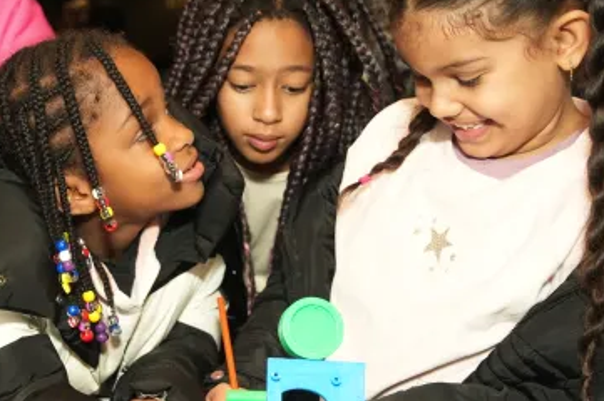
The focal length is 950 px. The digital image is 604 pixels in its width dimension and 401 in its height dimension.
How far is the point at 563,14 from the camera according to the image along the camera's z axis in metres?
1.35

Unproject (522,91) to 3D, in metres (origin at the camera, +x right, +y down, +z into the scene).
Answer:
(0.30, -0.15, 1.34)

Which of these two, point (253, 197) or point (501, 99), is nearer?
point (501, 99)

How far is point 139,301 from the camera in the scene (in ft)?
4.79

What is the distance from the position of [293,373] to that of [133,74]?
2.13 feet

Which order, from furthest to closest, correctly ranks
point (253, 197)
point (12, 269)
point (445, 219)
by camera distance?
point (253, 197) > point (445, 219) > point (12, 269)

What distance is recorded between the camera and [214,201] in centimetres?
152

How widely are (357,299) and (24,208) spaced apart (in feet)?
1.73

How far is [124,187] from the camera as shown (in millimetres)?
1420

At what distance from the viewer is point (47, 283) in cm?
127

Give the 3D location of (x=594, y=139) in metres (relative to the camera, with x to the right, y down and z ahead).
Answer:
(0.41, -0.08, 1.39)

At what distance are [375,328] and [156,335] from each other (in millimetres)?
353

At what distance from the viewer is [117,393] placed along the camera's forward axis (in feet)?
4.58

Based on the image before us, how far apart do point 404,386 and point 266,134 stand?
1.72ft

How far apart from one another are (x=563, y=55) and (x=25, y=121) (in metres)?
0.78

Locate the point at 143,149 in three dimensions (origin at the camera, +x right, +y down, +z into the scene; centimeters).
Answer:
(-24, -8, 141)

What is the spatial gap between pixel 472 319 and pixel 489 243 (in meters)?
0.12

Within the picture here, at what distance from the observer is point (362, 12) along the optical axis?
1805 millimetres

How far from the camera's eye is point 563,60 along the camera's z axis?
1363 mm

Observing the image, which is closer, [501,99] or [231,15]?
[501,99]

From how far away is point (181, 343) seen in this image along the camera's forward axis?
4.91 feet

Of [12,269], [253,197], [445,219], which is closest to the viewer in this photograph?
[12,269]
